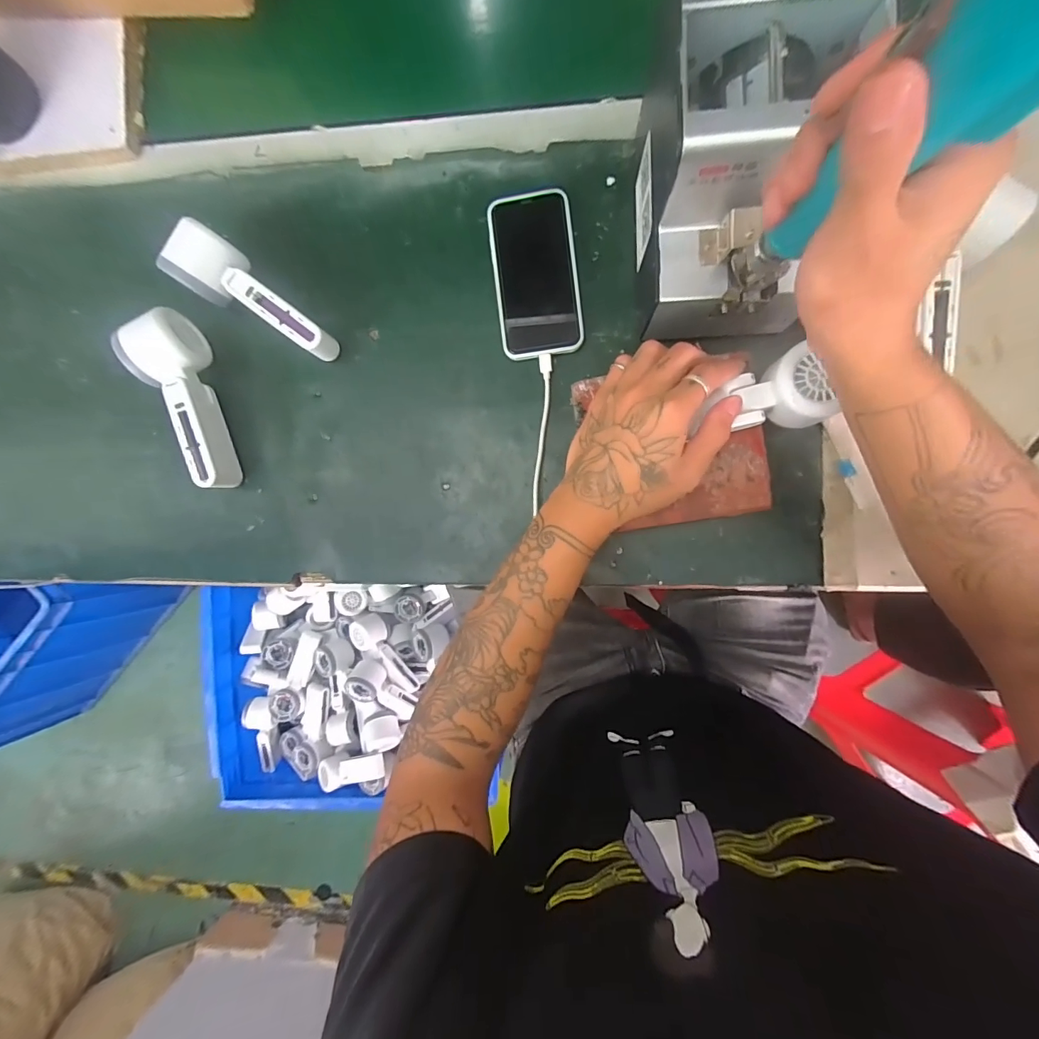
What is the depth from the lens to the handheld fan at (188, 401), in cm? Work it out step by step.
Edge pixels: (140, 315), (241, 482)
True size across the line of sight: about 18.2 cm
Apparent size = sqrt((241 - 140)^2 + (482 - 315)^2) = 195 px
Focal length: about 440 px
Distance from the camera = focal length * true size / apparent size = 440 * 18.2 / 195 = 41.1 cm
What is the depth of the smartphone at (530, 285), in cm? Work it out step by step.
Edge pixels: (528, 193), (546, 354)
True size across the line of sight: about 14.9 cm
Apparent size = sqrt((546 - 528)^2 + (354 - 193)^2) = 162 px
Distance from the camera = focal length * true size / apparent size = 440 * 14.9 / 162 = 40.5 cm
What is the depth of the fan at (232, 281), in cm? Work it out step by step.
Edge pixels: (167, 237), (340, 351)
True size across the line of sight: about 19.0 cm
Apparent size = sqrt((340 - 167)^2 + (351 - 237)^2) = 207 px
Distance from the camera = focal length * true size / apparent size = 440 * 19.0 / 207 = 40.4 cm
